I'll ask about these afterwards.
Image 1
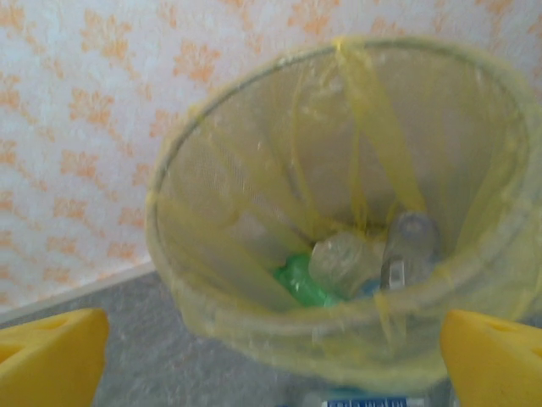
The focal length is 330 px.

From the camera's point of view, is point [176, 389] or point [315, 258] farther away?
The farther one is point [176, 389].
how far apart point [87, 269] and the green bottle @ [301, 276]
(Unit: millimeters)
Best guess: 441 millimeters.
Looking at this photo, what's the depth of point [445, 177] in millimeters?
Approximately 303 millimeters.
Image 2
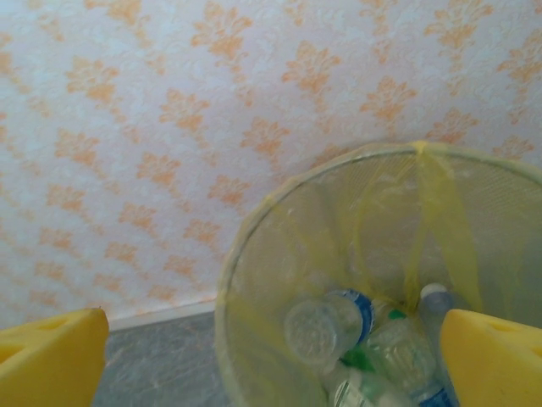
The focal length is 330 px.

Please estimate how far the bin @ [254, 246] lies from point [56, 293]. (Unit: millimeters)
Around 503 millimeters.
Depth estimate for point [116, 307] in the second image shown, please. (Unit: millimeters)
It's 636 millimeters away.
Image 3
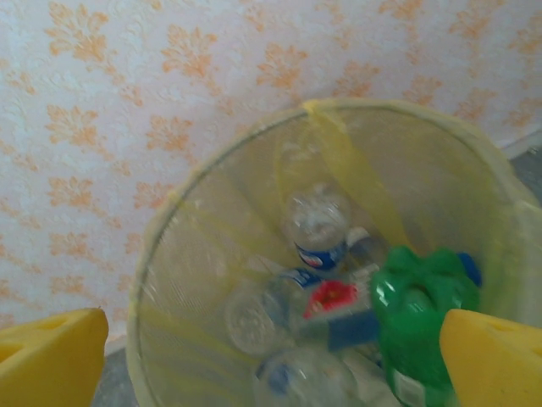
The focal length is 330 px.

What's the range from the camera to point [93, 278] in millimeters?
Around 504 millimeters.
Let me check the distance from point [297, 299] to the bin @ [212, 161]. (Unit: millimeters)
Best guess: 152 millimeters.
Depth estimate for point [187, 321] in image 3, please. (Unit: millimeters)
Point [187, 321] in image 3 sits about 270 millimeters away.
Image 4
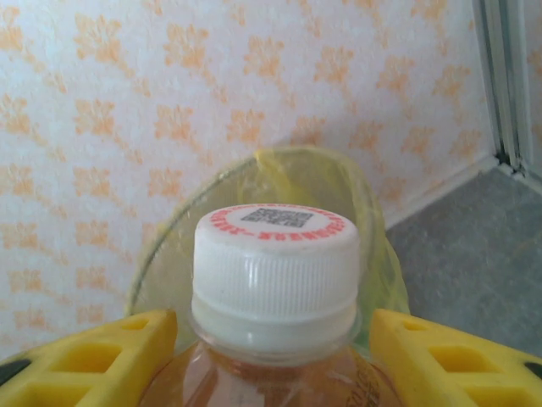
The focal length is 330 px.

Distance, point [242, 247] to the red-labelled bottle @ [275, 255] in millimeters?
They're about 7 millimeters apart.
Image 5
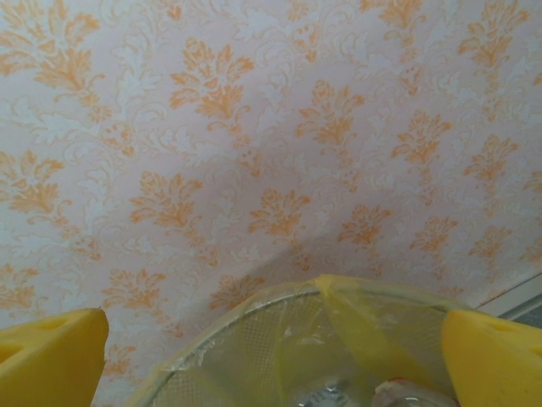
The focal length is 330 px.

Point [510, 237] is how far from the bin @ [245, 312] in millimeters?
It comes to 359 millimeters.
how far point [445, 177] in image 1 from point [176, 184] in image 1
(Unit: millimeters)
Estimated: 241 millimeters.
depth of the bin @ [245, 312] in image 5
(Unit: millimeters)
About 225 millimeters from the camera.
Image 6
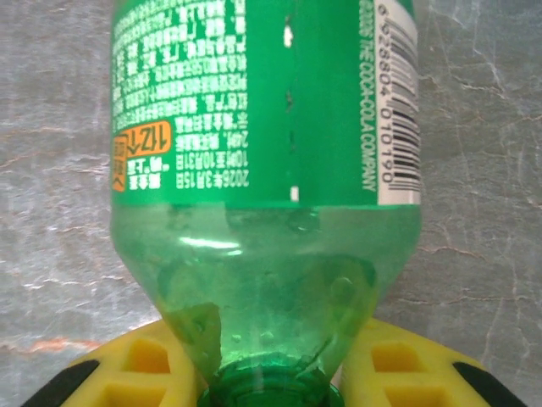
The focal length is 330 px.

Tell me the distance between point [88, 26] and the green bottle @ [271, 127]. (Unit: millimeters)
roughly 170 millimeters
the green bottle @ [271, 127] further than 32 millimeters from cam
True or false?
True.
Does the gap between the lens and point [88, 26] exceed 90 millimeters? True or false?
True.
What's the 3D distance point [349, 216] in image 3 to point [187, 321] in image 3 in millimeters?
I'd say 177 millimeters.
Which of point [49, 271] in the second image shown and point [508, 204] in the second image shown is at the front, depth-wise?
Point [508, 204] in the second image shown is closest.
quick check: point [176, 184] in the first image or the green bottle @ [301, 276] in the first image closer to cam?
That's point [176, 184] in the first image.
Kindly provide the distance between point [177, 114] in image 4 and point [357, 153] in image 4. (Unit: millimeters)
Straight line: 277 millimeters.
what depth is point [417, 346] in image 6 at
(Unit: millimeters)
68 millimeters or so.
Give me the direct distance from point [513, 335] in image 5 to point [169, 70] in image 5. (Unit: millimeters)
I get 214 millimeters.
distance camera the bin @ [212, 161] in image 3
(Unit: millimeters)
Close to 303 millimeters.
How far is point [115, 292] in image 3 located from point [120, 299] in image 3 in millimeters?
Roughly 22 millimeters.
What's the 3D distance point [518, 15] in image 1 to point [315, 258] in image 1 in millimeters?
My estimate is 383 millimeters.
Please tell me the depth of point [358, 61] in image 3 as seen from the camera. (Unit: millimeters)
Approximately 365 millimeters.
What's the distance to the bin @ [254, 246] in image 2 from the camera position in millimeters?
The bin @ [254, 246] in image 2 sits about 295 millimeters away.
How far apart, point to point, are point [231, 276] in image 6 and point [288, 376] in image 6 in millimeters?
About 22 millimeters apart.
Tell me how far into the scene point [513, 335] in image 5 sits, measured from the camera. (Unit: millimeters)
Approximately 74 millimeters.
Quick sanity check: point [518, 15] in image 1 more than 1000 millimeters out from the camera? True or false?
False.
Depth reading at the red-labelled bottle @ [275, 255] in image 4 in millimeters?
I'd say 66 millimeters.
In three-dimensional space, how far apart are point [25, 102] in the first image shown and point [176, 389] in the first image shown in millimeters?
Straight line: 407 millimeters.
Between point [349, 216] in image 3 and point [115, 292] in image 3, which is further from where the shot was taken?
Point [115, 292] in image 3 is further away.
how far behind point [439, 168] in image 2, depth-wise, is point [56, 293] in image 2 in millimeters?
314 millimeters, approximately.
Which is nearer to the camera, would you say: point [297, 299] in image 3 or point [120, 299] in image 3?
Point [297, 299] in image 3, it seems.
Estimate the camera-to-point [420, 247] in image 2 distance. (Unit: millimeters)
Its depth is about 356 millimeters.
